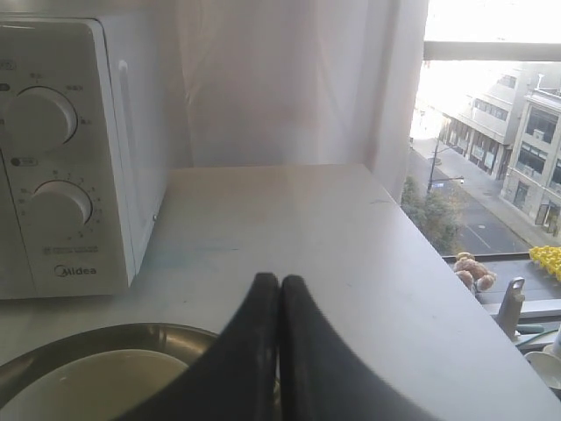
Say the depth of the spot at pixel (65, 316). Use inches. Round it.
I'd estimate 16 in.
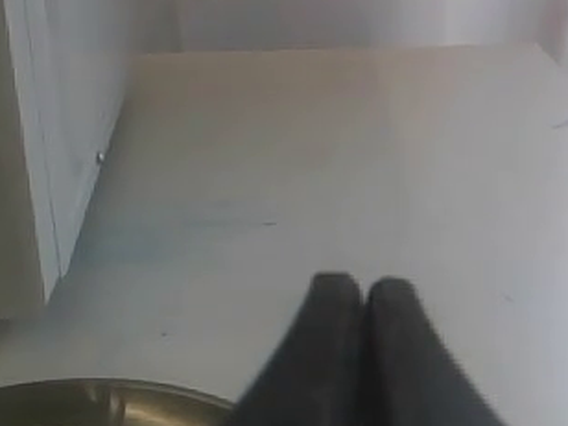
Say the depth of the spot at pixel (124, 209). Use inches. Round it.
I'd estimate 22 in.
